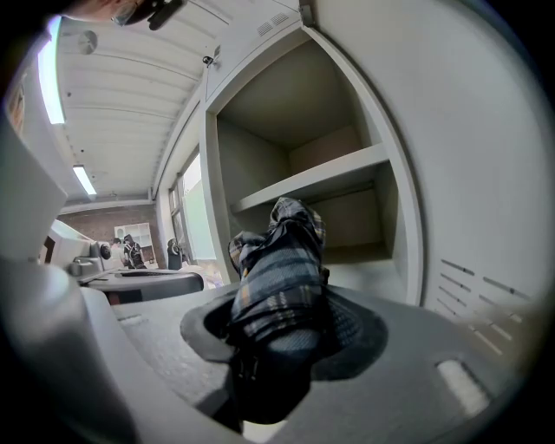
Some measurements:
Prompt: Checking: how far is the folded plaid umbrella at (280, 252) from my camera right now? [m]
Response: About 0.086 m.

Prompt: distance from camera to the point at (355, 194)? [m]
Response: About 0.435 m.

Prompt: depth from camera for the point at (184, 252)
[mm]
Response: About 2518 mm.

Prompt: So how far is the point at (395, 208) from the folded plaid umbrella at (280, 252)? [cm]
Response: About 20.8 cm.

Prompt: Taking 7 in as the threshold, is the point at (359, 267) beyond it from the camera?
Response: Yep.

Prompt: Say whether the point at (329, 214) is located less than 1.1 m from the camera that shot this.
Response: Yep.

